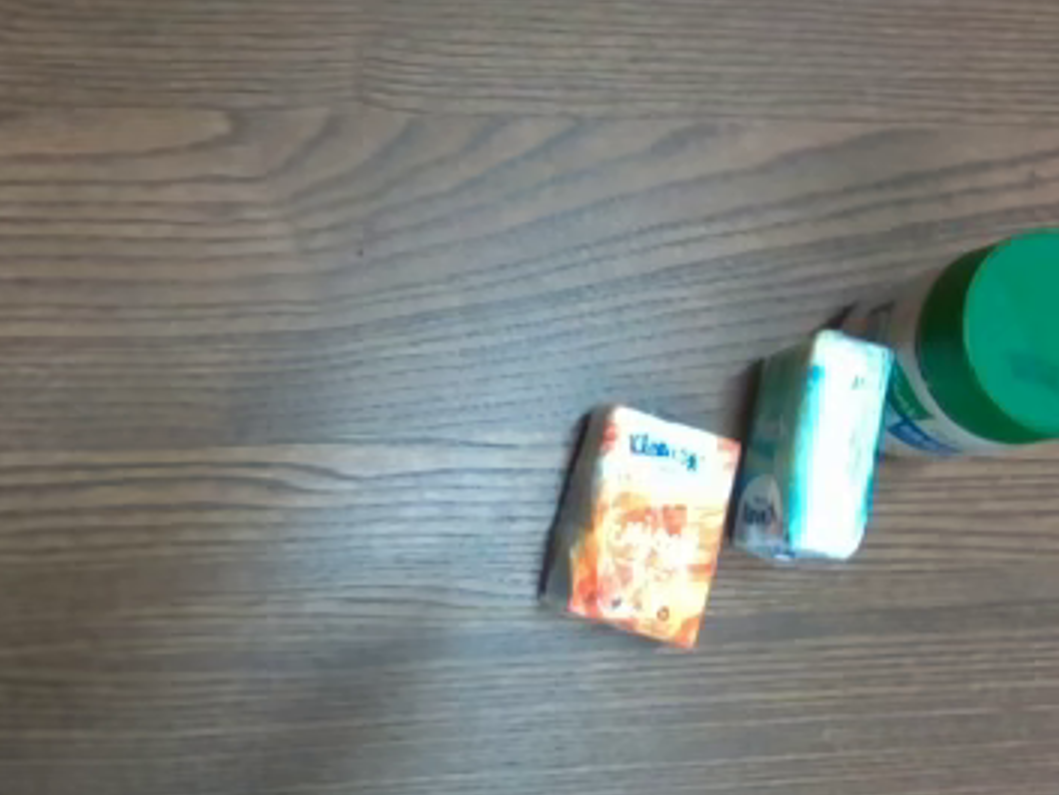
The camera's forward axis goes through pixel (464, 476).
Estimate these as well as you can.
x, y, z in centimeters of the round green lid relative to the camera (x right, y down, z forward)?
(17.8, -4.2, 30.0)

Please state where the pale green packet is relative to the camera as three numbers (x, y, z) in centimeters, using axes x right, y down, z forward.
(11.2, 1.2, 32.3)

